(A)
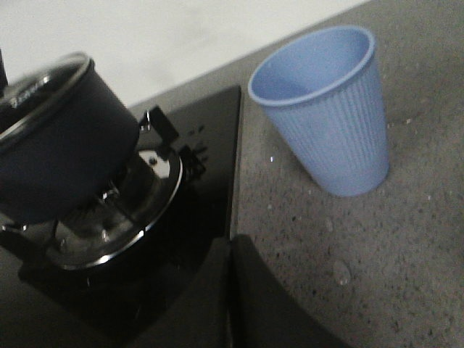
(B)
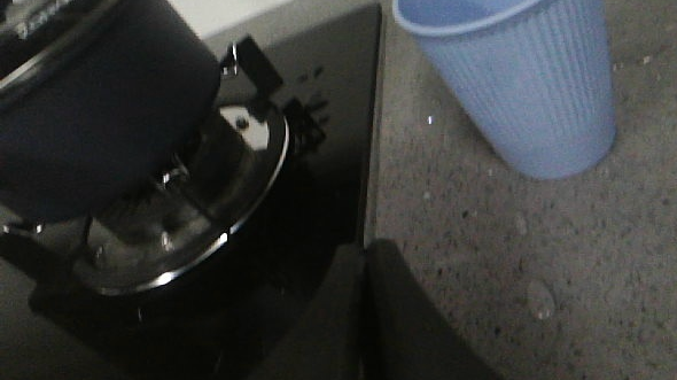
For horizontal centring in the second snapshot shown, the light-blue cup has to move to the left.
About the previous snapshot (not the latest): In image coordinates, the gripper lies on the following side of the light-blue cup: left.
